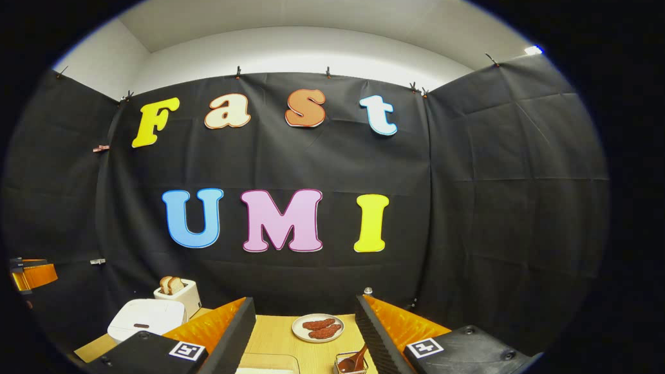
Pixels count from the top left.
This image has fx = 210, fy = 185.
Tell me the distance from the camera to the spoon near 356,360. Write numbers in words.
Three hundred forty-three millimetres

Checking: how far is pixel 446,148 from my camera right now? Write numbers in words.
One thousand fifteen millimetres

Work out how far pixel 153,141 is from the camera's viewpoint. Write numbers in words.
Seven hundred sixty millimetres

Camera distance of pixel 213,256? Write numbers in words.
Seven hundred eighty-eight millimetres

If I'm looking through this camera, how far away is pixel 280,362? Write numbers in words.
Three hundred eighty-nine millimetres

